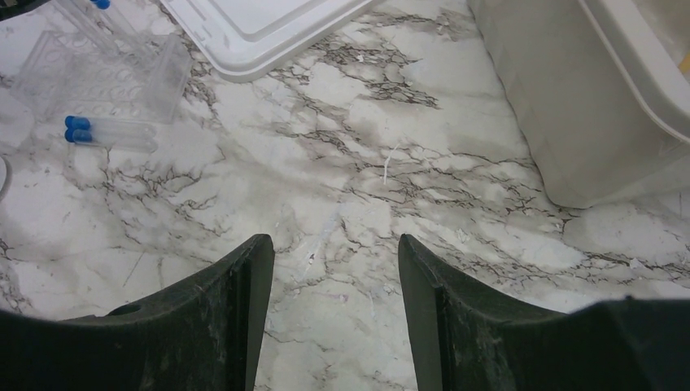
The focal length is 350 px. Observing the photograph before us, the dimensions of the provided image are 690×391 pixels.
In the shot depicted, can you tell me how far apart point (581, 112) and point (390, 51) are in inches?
7.48

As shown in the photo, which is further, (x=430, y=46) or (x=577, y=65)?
(x=430, y=46)

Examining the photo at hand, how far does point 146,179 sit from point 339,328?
207 mm

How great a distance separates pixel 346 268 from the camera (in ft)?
0.87

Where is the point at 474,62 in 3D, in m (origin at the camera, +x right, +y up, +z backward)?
(0.120, 0.127, -0.330)

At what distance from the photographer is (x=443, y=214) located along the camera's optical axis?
0.28 meters

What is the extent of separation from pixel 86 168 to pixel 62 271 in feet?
0.30

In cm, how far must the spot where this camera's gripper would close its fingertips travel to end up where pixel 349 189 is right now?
14.2

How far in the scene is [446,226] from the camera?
27.1 cm

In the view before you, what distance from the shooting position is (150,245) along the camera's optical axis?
281mm

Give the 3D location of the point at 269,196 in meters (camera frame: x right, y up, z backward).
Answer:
(-0.063, 0.001, -0.290)

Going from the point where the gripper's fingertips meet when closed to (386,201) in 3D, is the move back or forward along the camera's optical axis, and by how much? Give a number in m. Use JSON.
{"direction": "forward", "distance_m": 0.133}

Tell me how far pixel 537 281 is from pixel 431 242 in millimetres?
79

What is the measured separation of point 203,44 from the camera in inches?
13.51

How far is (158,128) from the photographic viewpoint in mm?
323

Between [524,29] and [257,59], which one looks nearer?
[524,29]

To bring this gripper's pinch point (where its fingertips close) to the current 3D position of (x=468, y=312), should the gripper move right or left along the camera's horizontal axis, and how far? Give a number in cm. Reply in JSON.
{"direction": "right", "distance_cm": 2.9}

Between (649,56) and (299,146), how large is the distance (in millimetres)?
232

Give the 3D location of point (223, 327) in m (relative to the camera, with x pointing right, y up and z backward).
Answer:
(-0.031, -0.033, -0.089)

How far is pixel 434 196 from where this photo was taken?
28.1 centimetres

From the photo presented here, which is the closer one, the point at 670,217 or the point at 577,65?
the point at 577,65

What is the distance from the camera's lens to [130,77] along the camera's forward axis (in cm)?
34.8

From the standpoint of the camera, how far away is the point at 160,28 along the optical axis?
1.224 ft

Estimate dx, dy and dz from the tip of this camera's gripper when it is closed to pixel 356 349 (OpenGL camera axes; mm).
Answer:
(12, -85, -94)

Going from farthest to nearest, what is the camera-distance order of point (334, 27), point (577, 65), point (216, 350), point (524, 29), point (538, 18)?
1. point (334, 27)
2. point (524, 29)
3. point (538, 18)
4. point (577, 65)
5. point (216, 350)

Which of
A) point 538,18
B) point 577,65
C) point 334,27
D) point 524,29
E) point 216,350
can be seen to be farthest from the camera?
point 334,27

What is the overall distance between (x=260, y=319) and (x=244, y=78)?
0.876ft
